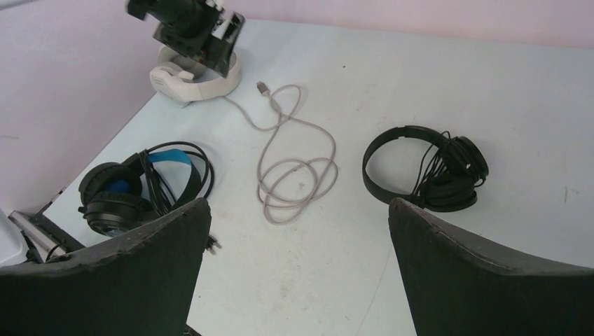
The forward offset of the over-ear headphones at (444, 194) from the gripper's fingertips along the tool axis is 0.140 m.
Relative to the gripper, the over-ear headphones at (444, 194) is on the right.
